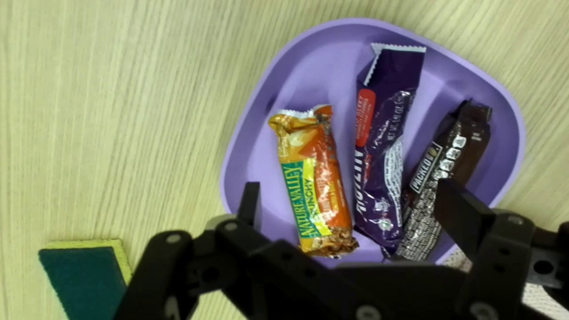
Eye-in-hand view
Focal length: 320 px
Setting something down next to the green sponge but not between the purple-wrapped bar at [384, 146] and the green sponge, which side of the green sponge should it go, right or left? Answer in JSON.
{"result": "left"}
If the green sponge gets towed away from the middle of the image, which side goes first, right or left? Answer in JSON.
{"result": "left"}
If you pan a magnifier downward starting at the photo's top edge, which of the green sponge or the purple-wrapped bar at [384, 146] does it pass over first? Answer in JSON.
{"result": "the purple-wrapped bar"}
